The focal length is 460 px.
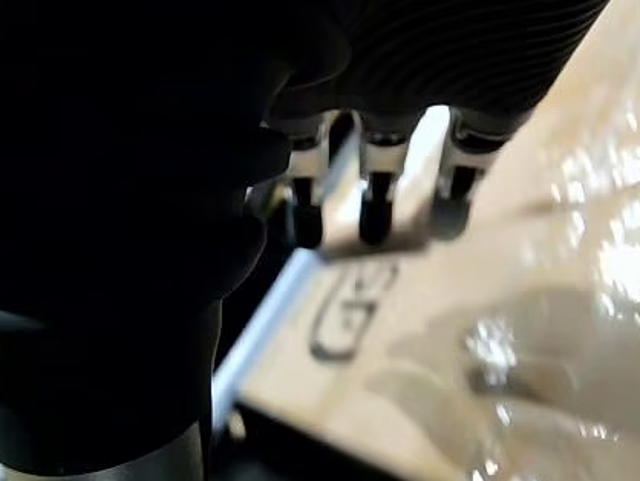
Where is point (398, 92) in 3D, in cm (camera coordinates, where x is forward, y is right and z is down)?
(8.9, 1.5, -2.7)

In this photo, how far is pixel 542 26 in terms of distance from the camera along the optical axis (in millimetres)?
75

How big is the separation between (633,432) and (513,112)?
6.9cm

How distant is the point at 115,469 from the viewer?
64 millimetres

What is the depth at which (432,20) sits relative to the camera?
75mm

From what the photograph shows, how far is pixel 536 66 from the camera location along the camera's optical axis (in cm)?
8.4

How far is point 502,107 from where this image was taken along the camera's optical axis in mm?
94

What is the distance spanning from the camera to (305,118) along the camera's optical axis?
0.112 m

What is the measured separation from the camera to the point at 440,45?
79 mm

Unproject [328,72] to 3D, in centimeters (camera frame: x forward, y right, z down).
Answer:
(6.9, 0.1, -2.4)

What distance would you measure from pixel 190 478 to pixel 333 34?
0.234 ft

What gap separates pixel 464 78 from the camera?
3.38 inches

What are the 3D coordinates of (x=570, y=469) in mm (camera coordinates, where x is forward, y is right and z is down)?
(94, 54, 49)

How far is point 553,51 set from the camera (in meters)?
0.081

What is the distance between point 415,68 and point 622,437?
8.4 centimetres
